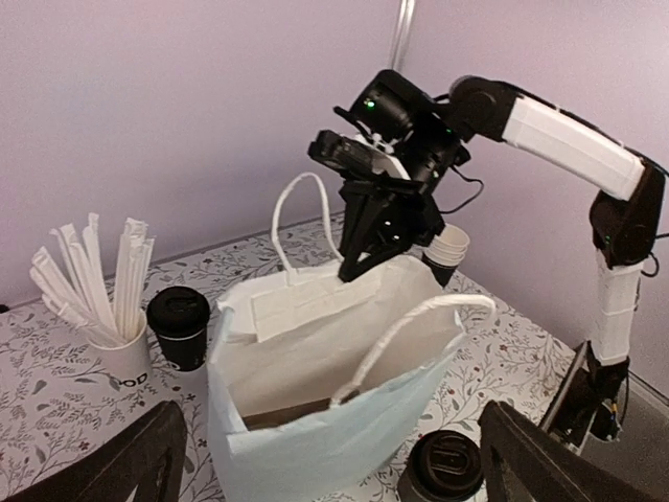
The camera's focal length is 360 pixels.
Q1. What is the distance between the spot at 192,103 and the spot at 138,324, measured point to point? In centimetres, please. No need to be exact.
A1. 41 cm

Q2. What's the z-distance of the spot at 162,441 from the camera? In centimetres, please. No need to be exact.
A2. 8 cm

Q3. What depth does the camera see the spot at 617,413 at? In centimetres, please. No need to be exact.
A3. 48 cm

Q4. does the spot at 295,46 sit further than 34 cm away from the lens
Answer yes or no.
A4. Yes

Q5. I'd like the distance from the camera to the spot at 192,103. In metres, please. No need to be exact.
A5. 0.60 m

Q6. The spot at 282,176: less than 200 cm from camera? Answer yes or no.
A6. Yes

